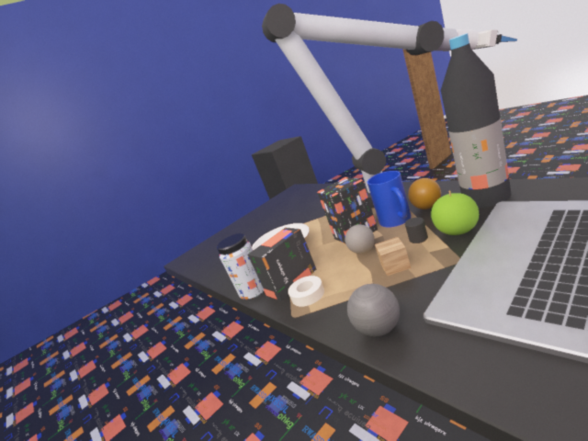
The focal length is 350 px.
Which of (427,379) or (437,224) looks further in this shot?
(437,224)

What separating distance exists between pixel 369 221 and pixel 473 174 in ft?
0.71

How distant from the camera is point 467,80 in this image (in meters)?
0.60

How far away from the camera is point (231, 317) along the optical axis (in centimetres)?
238.9

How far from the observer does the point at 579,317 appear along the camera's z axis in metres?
0.39

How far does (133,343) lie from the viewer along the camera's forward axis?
254.2 centimetres

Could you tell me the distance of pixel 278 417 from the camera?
5.049 feet

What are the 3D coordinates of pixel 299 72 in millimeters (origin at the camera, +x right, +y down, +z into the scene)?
(13, -315, 751)

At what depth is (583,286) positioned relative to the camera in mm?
421

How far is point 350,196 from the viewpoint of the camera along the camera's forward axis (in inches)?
28.09

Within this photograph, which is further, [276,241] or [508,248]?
[276,241]

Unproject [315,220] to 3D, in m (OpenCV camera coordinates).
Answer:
(0.057, -0.001, 0.934)

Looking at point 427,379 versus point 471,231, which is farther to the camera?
point 471,231

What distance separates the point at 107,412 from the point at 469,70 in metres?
2.32

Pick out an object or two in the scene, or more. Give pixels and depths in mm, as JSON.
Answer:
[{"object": "box", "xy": [346, 207], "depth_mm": 715}, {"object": "ball", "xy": [373, 310], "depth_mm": 450}, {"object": "bottle", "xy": [475, 126], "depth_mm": 628}]

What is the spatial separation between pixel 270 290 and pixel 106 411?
1912 mm

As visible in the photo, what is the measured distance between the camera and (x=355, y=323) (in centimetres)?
46.8

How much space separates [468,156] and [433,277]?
257mm
